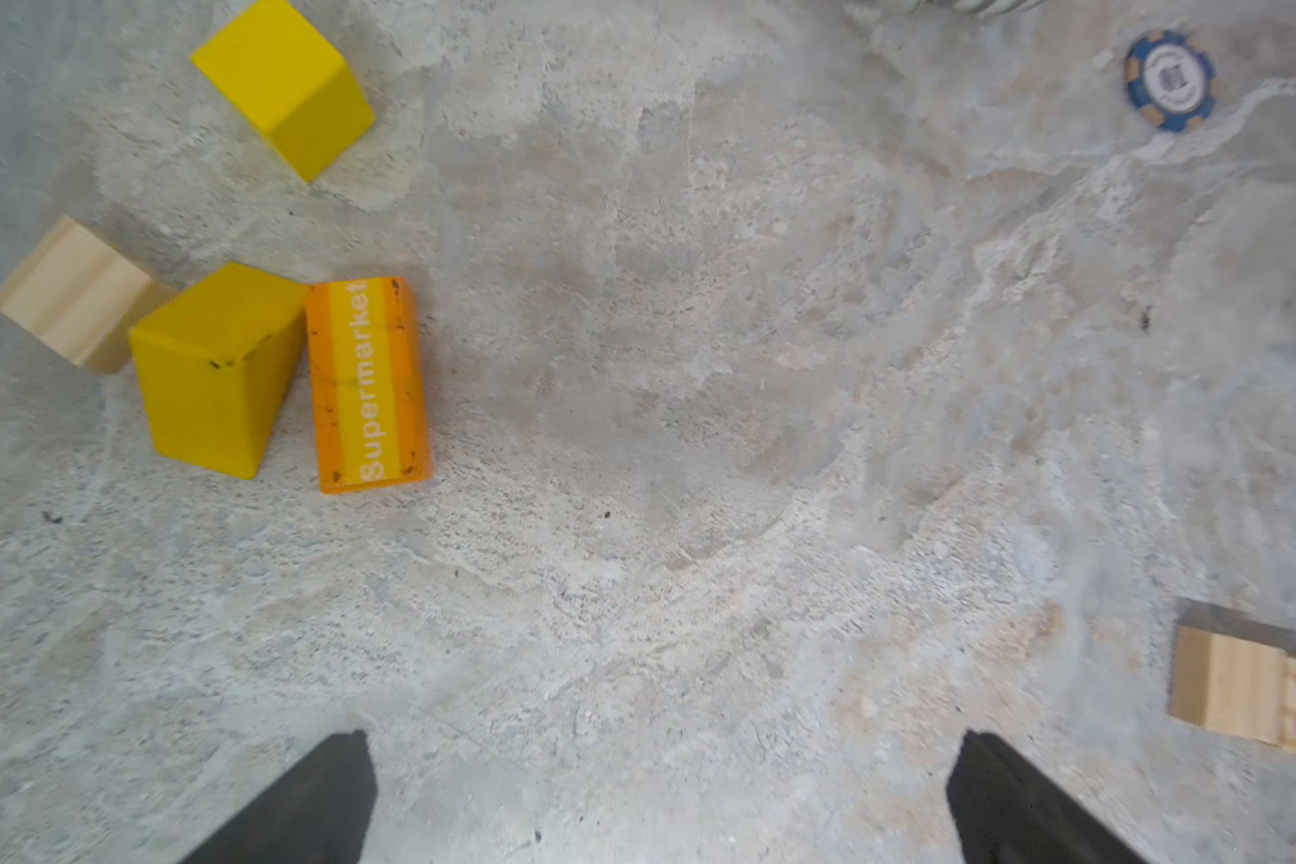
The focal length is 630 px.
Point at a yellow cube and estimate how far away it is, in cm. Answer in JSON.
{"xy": [283, 83], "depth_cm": 17.8}
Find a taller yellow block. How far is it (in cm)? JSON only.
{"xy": [212, 369], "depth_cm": 16.9}
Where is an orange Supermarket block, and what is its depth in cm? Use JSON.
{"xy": [367, 383], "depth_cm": 18.5}
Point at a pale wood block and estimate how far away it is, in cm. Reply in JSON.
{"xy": [71, 294], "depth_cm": 17.9}
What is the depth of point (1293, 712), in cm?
21.8
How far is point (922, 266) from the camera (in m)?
0.23
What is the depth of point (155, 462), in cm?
18.9
